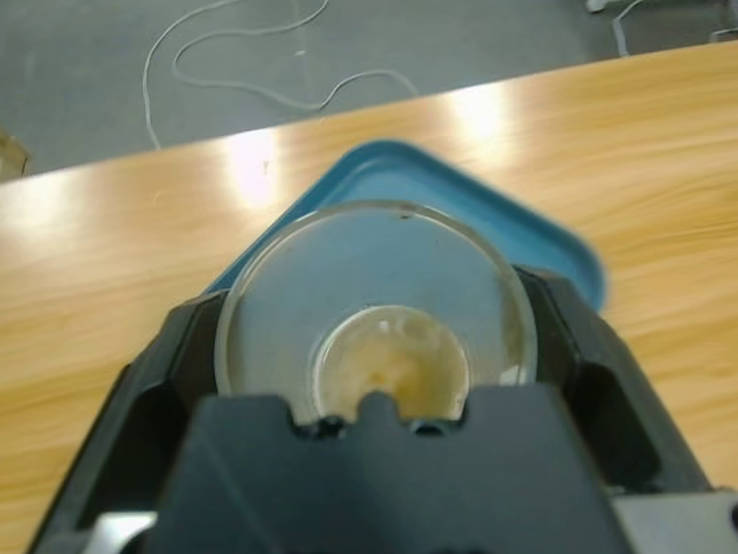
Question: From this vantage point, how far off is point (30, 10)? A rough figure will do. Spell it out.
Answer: Seventy-two inches

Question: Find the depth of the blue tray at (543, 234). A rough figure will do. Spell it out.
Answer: Nine inches

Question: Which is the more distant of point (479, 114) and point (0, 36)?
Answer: Point (0, 36)

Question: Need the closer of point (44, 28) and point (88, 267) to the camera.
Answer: Point (88, 267)

